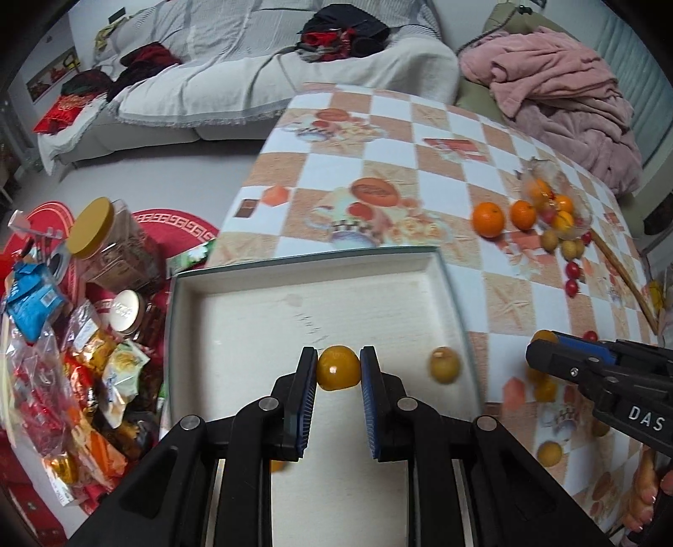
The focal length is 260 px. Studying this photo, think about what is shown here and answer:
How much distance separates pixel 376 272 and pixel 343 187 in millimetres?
110

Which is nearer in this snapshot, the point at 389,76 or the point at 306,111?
the point at 306,111

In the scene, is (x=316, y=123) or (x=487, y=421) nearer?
(x=487, y=421)

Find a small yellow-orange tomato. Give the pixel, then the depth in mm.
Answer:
(338, 367), 111 mm

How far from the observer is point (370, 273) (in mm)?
215

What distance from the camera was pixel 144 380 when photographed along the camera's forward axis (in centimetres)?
29.5

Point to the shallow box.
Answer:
[252,319]

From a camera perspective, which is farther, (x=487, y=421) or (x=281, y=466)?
(x=281, y=466)

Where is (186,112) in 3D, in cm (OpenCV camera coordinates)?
(-60.8, -69.7, 72.8)

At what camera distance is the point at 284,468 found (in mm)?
149

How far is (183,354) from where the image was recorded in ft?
0.54

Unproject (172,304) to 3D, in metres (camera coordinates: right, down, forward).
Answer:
(-0.123, 0.012, 0.163)

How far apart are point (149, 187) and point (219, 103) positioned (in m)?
0.64

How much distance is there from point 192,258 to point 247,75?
2.323 feet

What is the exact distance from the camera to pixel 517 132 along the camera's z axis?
0.35 metres

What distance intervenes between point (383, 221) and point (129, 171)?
165.1 cm

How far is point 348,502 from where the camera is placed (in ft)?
0.46

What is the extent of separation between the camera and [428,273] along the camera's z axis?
0.706 feet

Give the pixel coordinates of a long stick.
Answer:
[622,273]

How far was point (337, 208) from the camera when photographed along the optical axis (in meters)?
0.25
